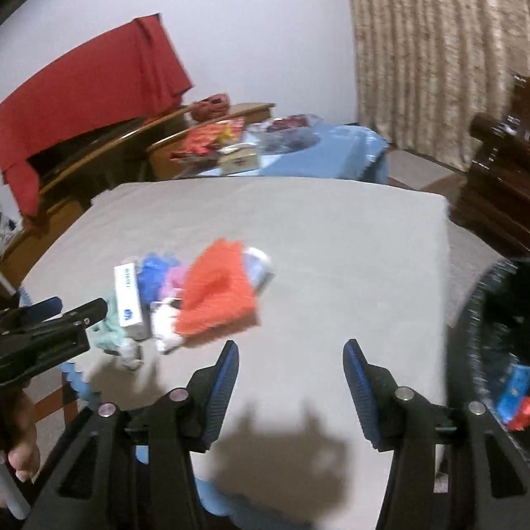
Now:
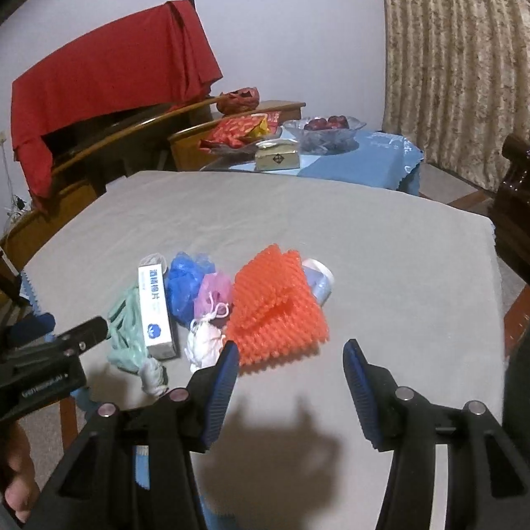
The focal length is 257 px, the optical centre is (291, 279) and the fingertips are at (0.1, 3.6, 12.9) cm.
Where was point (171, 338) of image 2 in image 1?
[143, 320]
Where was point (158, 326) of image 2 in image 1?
[130, 310]
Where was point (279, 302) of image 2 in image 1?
[221, 283]
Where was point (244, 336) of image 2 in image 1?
[192, 312]
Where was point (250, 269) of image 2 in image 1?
[201, 259]
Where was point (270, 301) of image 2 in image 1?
[214, 283]
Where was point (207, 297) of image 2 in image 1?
[168, 285]
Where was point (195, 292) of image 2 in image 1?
[160, 283]
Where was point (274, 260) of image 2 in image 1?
[220, 250]
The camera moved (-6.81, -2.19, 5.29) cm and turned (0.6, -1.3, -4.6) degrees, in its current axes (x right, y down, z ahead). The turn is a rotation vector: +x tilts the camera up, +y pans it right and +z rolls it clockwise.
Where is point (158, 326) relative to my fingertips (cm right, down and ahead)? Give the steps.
In image 1: (130, 310)
Lens distortion: too large to triangulate
Depth ≈ 24.8 cm
Right of the camera ≈ -14.5 cm
Down from the camera ≈ 5.0 cm
From the fingertips = (right, down, depth) − fingertips = (-14.5, 5.0, 24.8) − (0.1, 3.6, 12.9) = (-14.6, 1.4, 11.9) cm
Between the fingers? no
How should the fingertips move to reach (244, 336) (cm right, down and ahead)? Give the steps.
In image 1: (192, 312)
Lens distortion: too large to triangulate
Depth ≈ 23.6 cm
Right of the camera ≈ -4.5 cm
Down from the camera ≈ 5.3 cm
From the fingertips = (right, down, depth) − fingertips = (-4.5, 5.3, 23.6) − (0.1, 3.6, 12.9) = (-4.6, 1.7, 10.7) cm
Between the fingers? no
